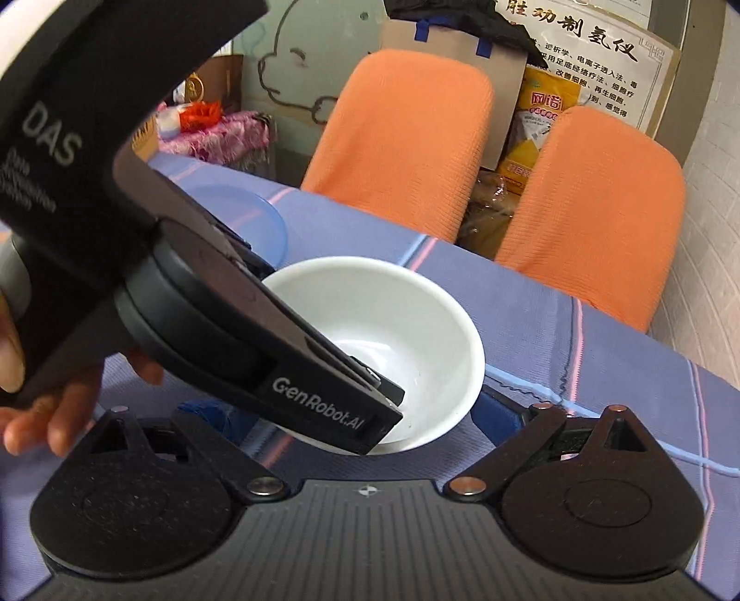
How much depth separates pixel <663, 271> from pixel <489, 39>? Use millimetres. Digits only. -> 151
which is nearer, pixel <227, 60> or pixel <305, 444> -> pixel <305, 444>
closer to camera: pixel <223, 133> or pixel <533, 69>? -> pixel <533, 69>
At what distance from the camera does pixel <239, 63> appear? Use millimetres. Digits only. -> 1234
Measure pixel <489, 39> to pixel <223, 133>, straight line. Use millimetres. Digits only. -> 950
